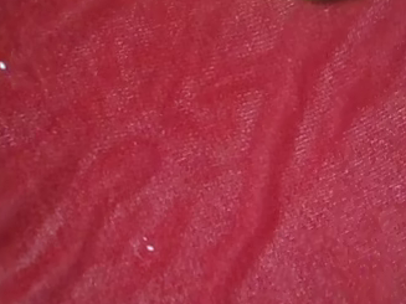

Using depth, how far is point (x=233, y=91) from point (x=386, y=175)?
approx 9.7 cm
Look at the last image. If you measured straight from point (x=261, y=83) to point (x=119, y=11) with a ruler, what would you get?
Straight line: 8.9 cm.
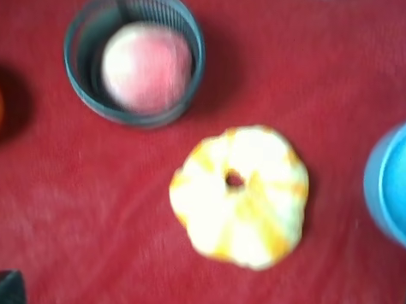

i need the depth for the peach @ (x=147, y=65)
35.6 cm.
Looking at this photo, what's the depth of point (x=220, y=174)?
Roughly 41.3 cm from the viewpoint.
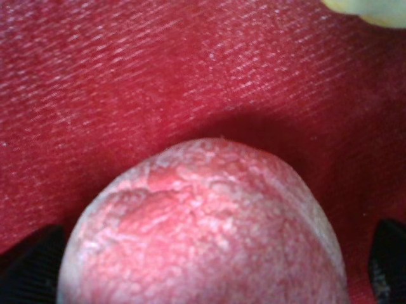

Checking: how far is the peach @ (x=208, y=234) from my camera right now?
About 7.4 cm.
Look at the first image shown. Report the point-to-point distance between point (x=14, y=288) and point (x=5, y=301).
Close to 0.8 cm.
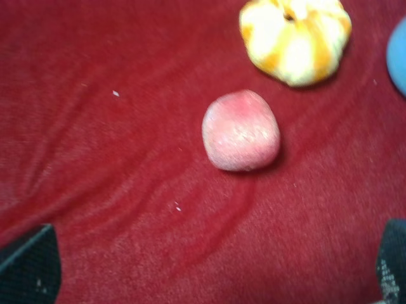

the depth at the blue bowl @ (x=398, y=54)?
37.7 cm.
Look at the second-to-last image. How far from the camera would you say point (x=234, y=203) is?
7.9 cm or so.
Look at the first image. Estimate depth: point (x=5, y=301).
The camera is 40.5 cm from point (x=5, y=301).
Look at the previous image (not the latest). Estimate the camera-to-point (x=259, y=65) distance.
That's 11.6 cm.
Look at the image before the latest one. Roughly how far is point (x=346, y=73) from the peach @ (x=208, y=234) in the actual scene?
About 7.3 cm apart.
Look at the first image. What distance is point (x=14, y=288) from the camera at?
Roughly 40.6 cm.
